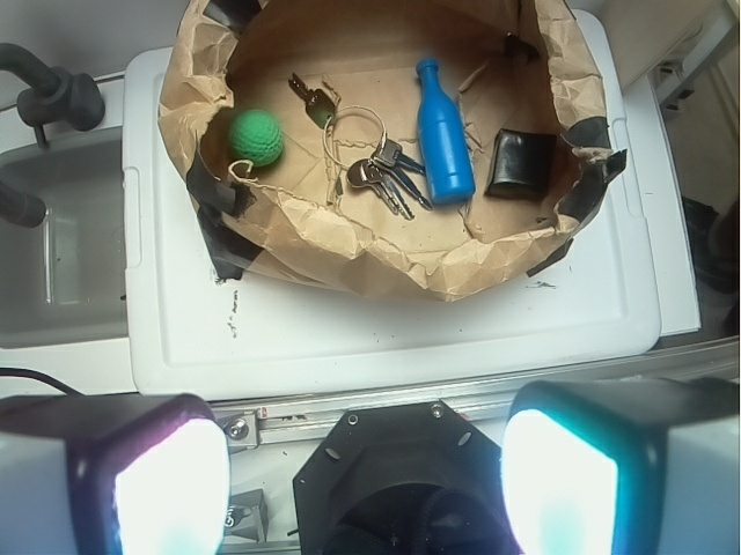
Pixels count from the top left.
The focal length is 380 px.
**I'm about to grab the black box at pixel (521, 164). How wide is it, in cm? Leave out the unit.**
4.3

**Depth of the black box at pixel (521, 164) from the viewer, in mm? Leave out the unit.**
279

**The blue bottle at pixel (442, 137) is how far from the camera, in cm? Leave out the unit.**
28.0

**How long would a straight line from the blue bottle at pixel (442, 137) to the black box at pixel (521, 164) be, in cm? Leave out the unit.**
6.2

